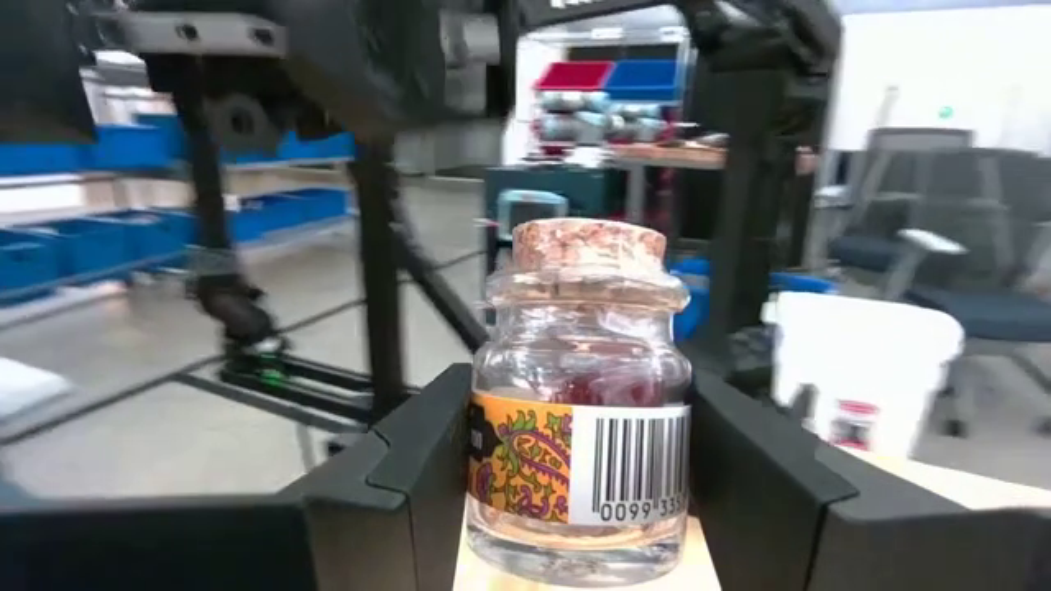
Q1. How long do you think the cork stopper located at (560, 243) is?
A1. 28 mm

